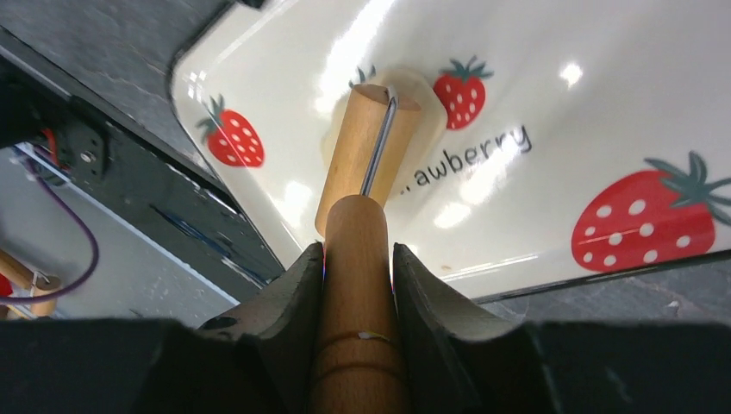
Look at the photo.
Distance of the spot at pixel (676, 268) from the lens? -> Approx. 21.2 centimetres
Is the spot at pixel (402, 40) more in the foreground than the spot at pixel (107, 80)? -> Yep
What's the camera's distance to the spot at pixel (703, 107)? -> Approx. 18.3 centimetres
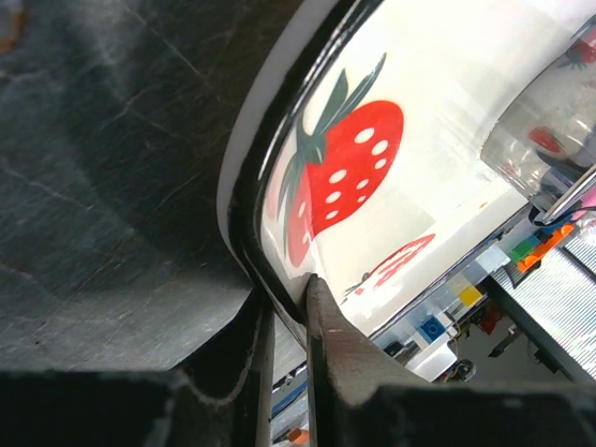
Distance of the spot at pixel (42, 89) from the lens? -> Approx. 5.3 centimetres
Is the spot at pixel (491, 346) more in the foreground than the spot at pixel (177, 228)? -> Nope
What's the camera's distance to the spot at pixel (185, 307)? -> Approx. 12.4 centimetres
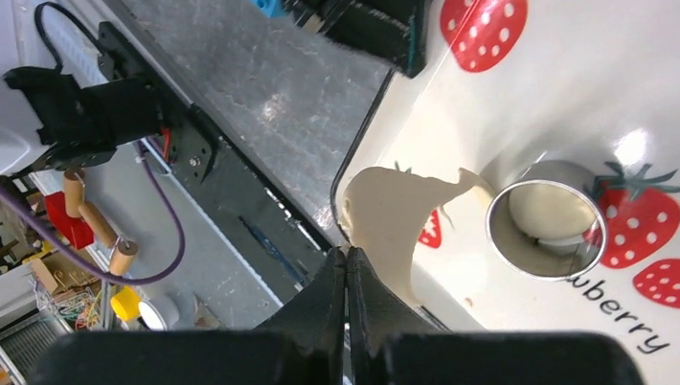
Distance of the spot at pixel (157, 260) from the lens? -> Approx. 65.0 centimetres
Is the spot at pixel (5, 139) more in the foreground than the spot at pixel (626, 312)? -> Nope
What's the camera's distance to the spot at pixel (648, 230)? -> Approx. 21.6 centimetres
